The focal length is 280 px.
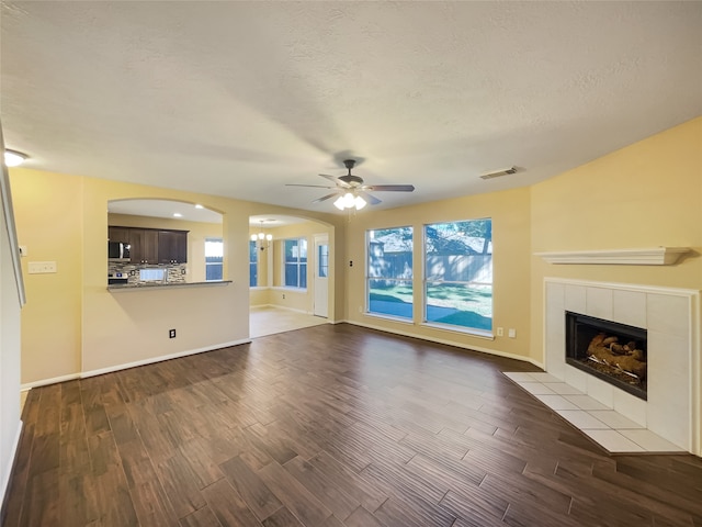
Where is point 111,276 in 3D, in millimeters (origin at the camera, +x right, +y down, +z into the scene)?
(-5279, 278, 6121)

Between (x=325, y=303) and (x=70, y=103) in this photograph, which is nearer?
(x=70, y=103)

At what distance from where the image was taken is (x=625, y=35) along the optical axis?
1.33 m

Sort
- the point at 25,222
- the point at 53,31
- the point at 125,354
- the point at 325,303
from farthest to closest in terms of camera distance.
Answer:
the point at 325,303, the point at 125,354, the point at 25,222, the point at 53,31

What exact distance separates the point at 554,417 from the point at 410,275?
329 centimetres

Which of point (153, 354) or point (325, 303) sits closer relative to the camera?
point (153, 354)

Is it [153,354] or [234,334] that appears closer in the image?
[153,354]

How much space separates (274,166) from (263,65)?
5.28 ft

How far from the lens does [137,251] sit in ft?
20.5

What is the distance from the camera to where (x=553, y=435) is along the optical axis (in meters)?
2.29

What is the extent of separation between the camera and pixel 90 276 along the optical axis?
3527 mm

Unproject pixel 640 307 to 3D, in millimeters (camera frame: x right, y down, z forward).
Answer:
(2586, 397, 2486)

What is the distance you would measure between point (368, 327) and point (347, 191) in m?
3.82

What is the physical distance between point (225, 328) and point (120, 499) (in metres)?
3.09

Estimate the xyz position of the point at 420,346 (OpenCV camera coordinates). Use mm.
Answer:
(1175, 1397, 4688)

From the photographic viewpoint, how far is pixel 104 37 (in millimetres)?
1327

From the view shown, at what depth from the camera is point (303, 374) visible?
3525 millimetres

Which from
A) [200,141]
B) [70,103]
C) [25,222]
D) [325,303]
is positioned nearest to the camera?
[70,103]

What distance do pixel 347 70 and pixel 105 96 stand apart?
1.56m

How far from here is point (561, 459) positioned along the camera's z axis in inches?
79.4

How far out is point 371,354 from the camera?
14.2ft

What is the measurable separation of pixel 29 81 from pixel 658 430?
5103mm

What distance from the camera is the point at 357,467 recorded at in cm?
194
